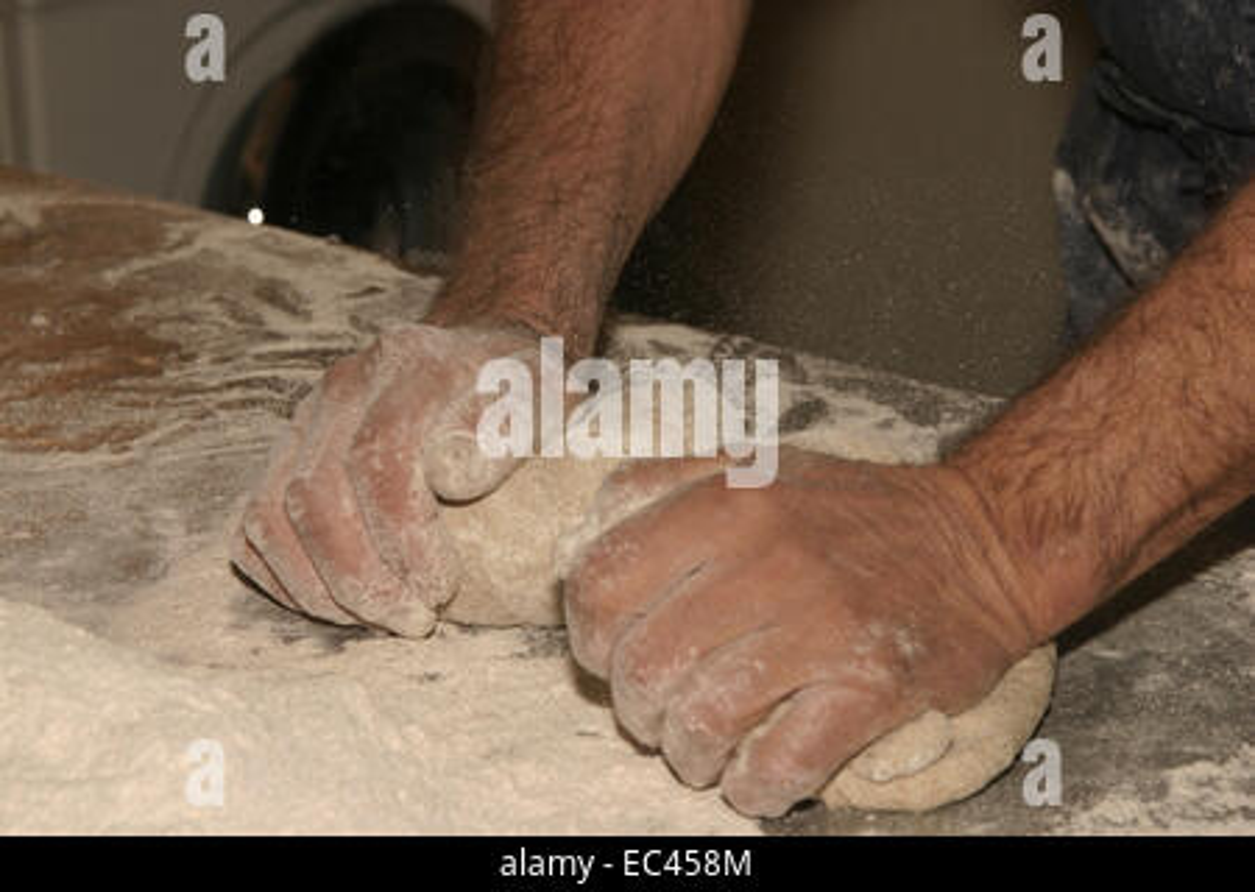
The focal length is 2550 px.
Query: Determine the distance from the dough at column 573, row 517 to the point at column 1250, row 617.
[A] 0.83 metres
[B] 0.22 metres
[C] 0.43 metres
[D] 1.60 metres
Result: [B] 0.22 metres
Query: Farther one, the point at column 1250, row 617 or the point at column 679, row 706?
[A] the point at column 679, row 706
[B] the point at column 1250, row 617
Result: [B] the point at column 1250, row 617
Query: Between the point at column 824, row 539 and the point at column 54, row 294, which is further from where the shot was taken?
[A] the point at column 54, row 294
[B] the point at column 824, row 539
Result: [A] the point at column 54, row 294
